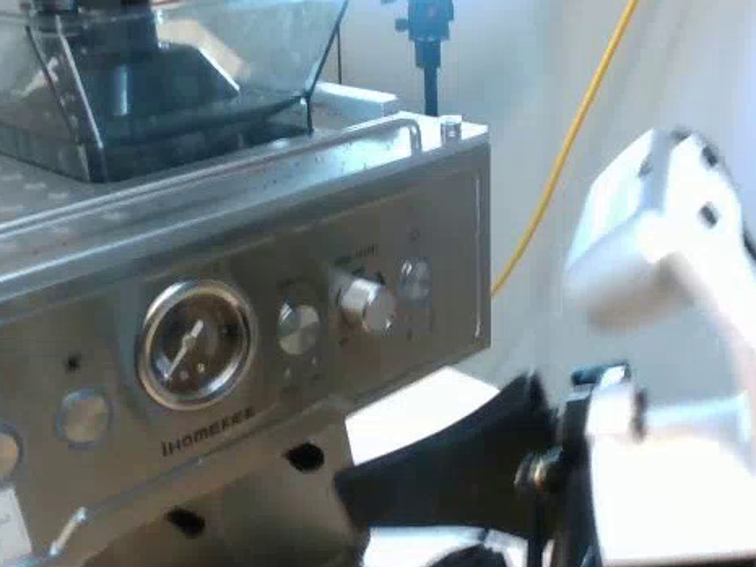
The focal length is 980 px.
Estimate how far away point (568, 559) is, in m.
0.224
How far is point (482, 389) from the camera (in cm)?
87.7
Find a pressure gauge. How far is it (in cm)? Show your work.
Position in the image: (199, 325)
Edges: (196, 281), (196, 408)
Apparent span = 408 - 281 = 127 px
Actual span ≈ 4.3 cm
Depth = focal length · actual span / apparent span = 980 · 4.3 / 127 = 33.2 cm
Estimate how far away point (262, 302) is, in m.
0.342
